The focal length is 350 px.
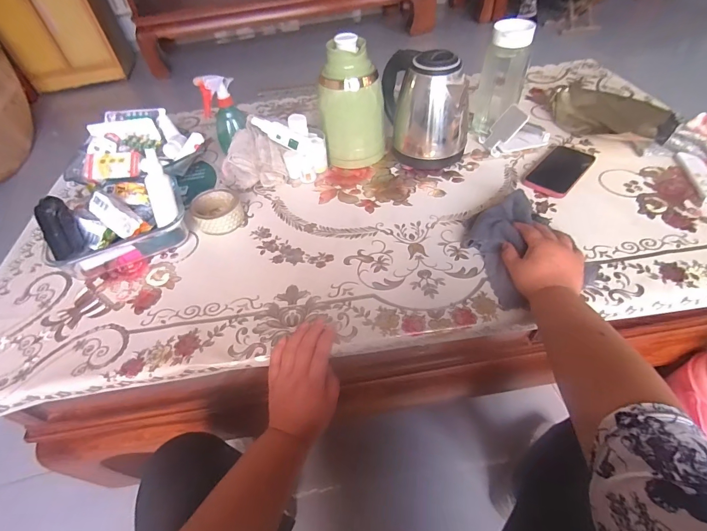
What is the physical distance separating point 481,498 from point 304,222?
2.425 ft

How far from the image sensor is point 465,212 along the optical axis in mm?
644

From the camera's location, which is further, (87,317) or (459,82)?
(459,82)

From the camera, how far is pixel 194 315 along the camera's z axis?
53.9 cm

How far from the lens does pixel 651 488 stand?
9.22 inches

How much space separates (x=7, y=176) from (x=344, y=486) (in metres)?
2.26

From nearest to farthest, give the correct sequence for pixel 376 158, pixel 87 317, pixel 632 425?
pixel 632 425 < pixel 87 317 < pixel 376 158

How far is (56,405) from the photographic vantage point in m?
0.60

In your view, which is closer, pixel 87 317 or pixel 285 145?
pixel 87 317

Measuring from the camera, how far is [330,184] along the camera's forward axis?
72.5 cm

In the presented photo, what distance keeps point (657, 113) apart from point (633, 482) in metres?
0.74

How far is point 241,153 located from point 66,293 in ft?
1.27

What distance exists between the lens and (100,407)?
61.9 cm

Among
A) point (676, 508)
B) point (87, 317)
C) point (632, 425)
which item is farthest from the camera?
point (87, 317)

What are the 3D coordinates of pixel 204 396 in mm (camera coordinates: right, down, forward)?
(-286, 251, 677)

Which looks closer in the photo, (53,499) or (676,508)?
(676,508)

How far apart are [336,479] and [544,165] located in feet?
2.72

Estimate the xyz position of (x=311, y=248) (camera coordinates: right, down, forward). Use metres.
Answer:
(-0.072, -0.030, 0.613)

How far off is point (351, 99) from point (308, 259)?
1.054ft

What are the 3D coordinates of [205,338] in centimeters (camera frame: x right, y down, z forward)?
(-21.2, 10.4, 50.7)

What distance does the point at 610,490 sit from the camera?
258 millimetres

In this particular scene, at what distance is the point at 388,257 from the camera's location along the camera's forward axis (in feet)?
1.92

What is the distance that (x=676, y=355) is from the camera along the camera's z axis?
71.9 cm
